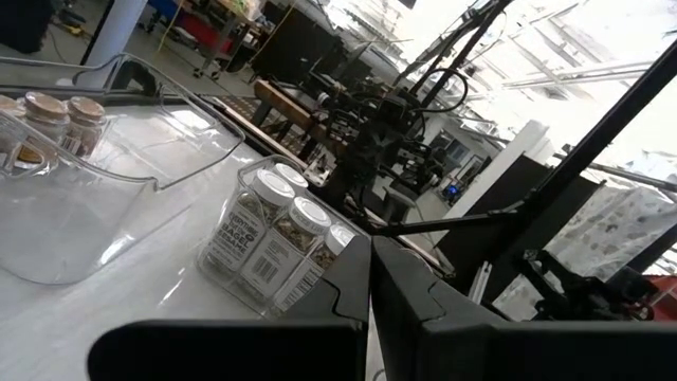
What's the camera depth reading for the spot at (421, 39)? (in feet) No need to be exact.
It's about 14 ft away.
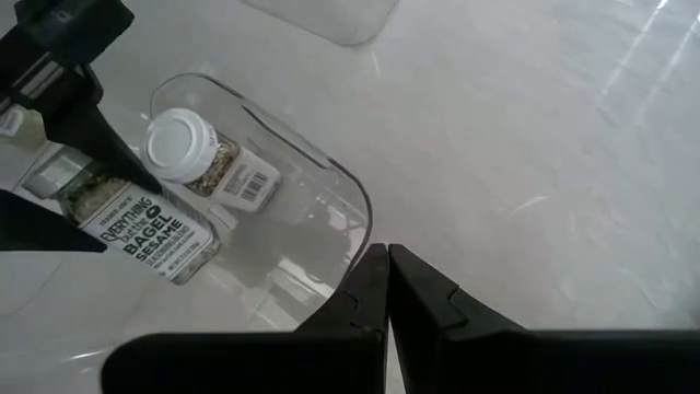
What's the camera depth reading for the spot at (477, 95)? (in feet) No need to be exact.
It's about 1 ft away.
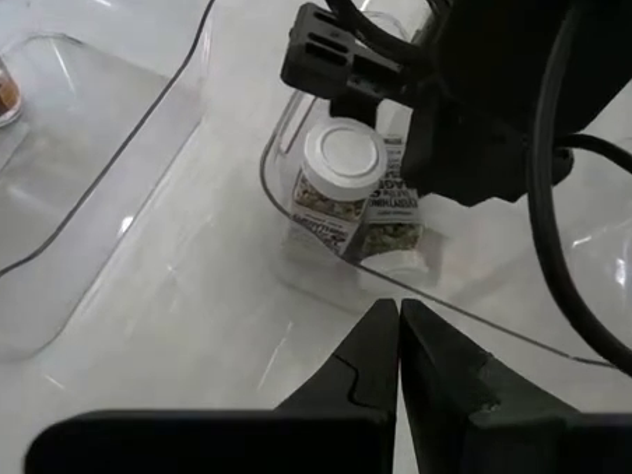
What's the camera depth reading for the spot at (466, 319)? (in feet) No need to be exact.
It's about 1 ft away.
